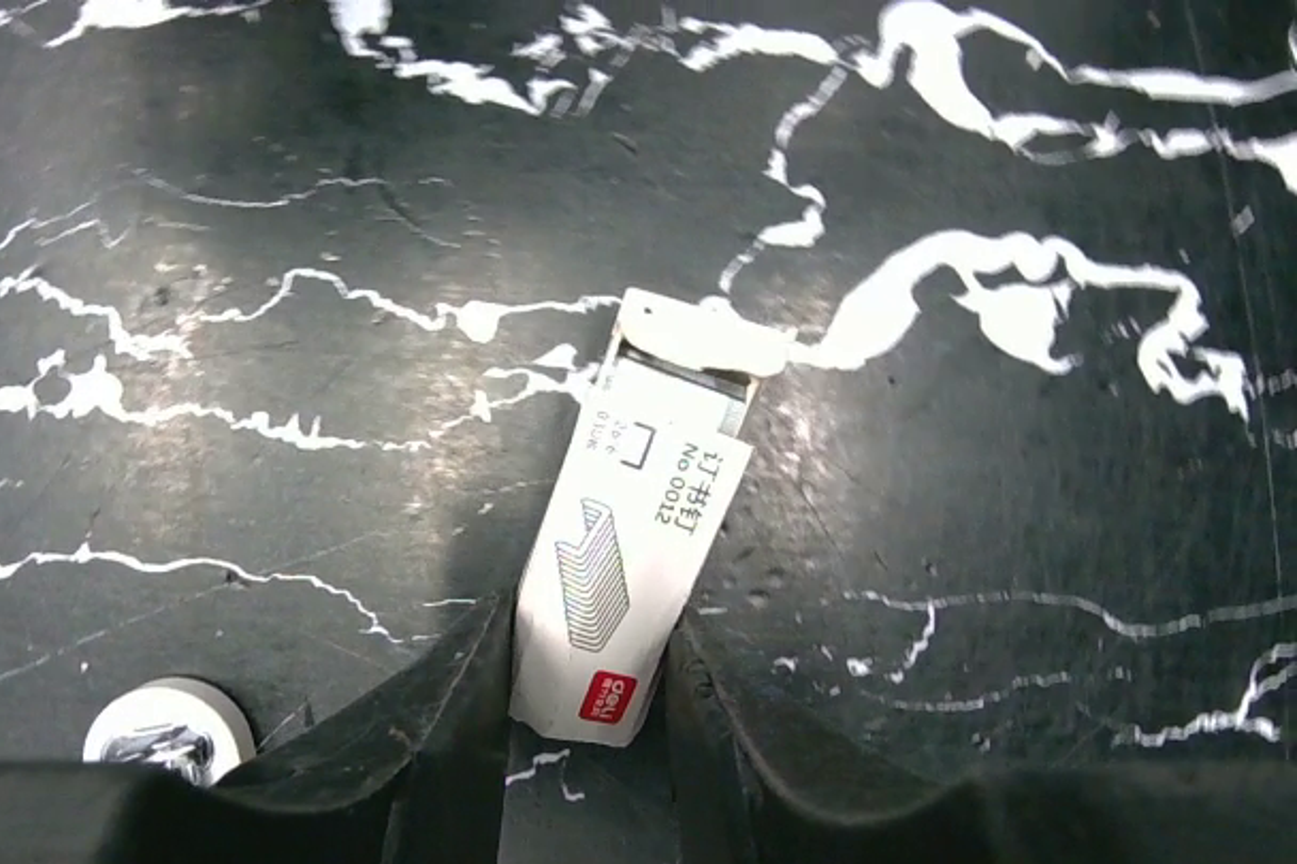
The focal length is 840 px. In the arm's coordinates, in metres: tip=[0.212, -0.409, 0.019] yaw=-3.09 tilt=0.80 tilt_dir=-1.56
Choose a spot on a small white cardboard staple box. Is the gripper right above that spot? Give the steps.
Small white cardboard staple box: pixel (649, 478)
Going straight down, the gripper lands at: (588, 623)
Error right in the picture ≈ 0.008 m
Error up in the picture ≈ 0.027 m
Picture right, in the arm's axes = (cos(yaw), sin(yaw)) = (cos(-3.09), sin(-3.09)) = (-0.999, -0.052)
Picture up, in the arm's axes = (-sin(yaw), cos(yaw)) = (0.052, -0.999)
Move = error right * picture right + error up * picture up = 0.008 * (-0.999, -0.052) + 0.027 * (0.052, -0.999) = (-0.007, -0.027) m
Goal = tip + move = (0.212, -0.409) + (-0.007, -0.027) = (0.205, -0.436) m
Distance to move = sqrt((-0.007)^2 + (-0.027)^2) = 0.028 m
Lined up (within 0.02 m)? 0.028 >= 0.02, so no
